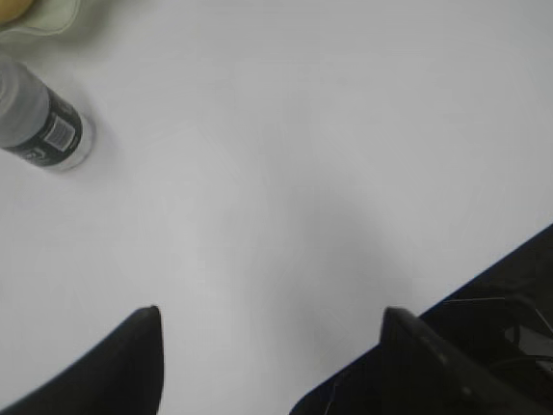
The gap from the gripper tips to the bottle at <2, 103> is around 271 mm.
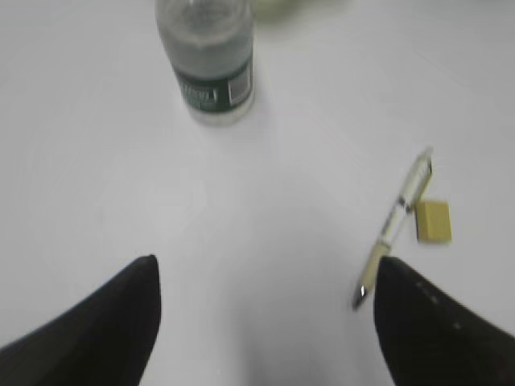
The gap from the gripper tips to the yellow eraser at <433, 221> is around 213 mm.
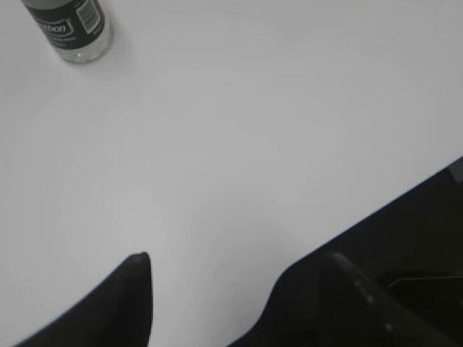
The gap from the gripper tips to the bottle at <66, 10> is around 314 mm.
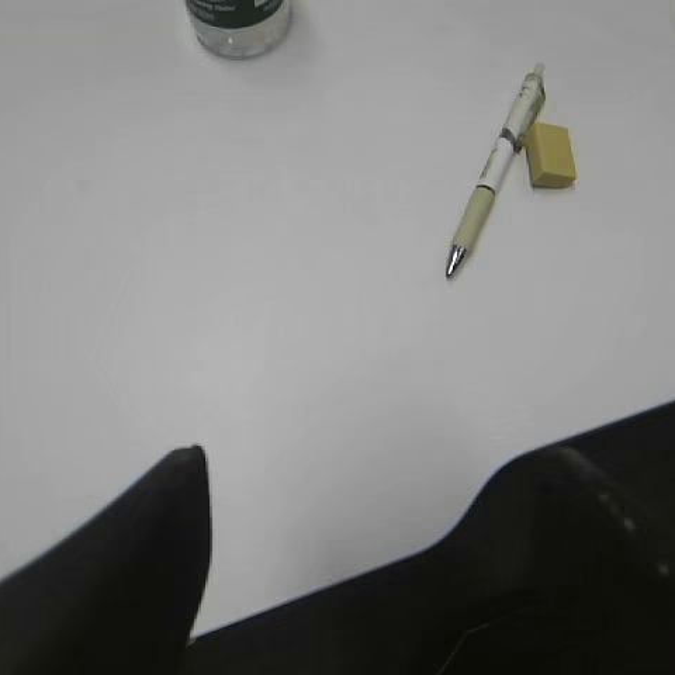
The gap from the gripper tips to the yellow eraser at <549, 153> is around 292 mm.
